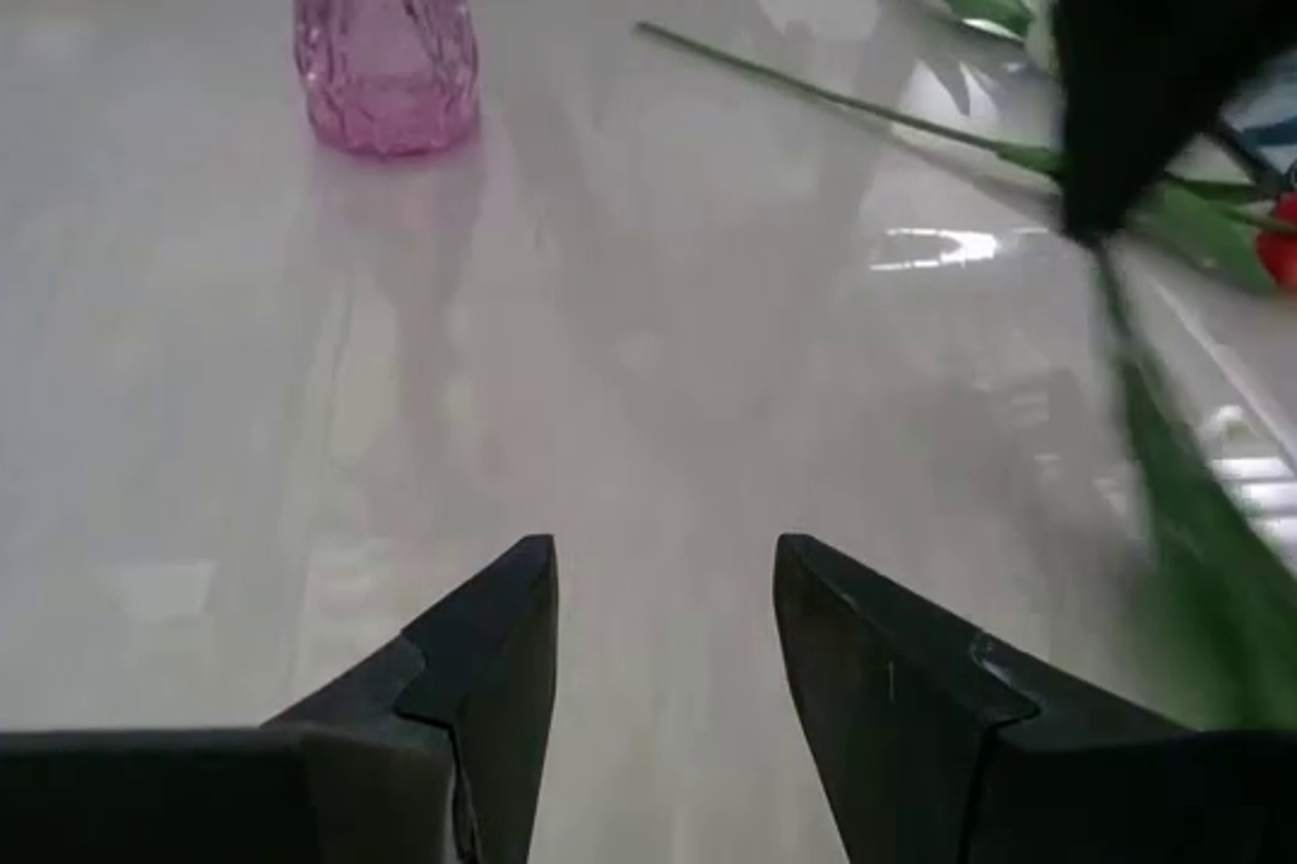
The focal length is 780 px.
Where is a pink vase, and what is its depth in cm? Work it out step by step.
Location: (388, 73)
Endpoints: (299, 78), (477, 78)
Size in the image = 477 - 299 = 178 px
True size ≈ 6.3 cm
Depth = focal length · true size / size in the image = 780 · 6.3 / 178 = 27.6 cm
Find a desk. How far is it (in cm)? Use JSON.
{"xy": [181, 407], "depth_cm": 21.5}
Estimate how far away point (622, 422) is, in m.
0.224
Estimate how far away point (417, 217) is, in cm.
27.5
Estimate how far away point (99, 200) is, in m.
0.269
